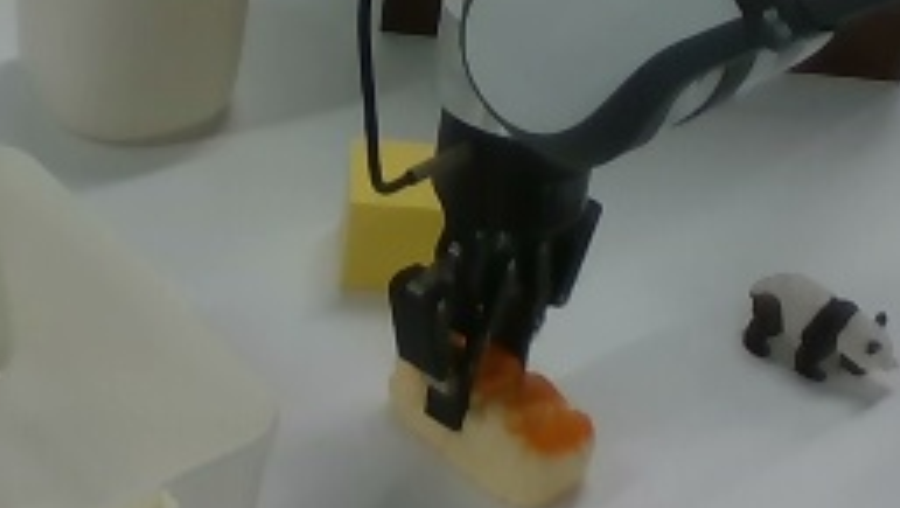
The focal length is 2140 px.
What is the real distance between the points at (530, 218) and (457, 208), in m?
0.035
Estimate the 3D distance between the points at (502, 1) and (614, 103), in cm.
5.7
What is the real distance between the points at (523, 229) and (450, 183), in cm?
4.0
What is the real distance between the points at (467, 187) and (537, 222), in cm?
3.6
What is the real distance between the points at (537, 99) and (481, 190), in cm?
18.1
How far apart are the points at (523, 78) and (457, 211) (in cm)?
19.9
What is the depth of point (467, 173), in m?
0.979
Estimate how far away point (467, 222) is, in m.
0.990
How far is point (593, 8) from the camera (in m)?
0.782
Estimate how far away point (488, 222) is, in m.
0.985
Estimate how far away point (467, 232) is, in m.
0.992
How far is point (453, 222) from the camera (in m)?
0.996
